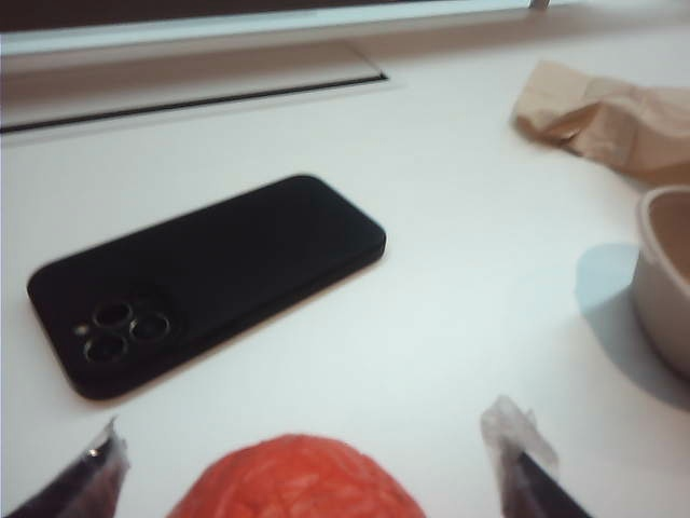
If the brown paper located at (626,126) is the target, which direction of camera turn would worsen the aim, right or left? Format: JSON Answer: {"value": "left"}
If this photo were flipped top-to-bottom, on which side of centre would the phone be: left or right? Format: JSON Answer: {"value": "left"}
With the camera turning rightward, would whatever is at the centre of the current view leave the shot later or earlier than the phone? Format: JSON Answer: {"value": "later"}
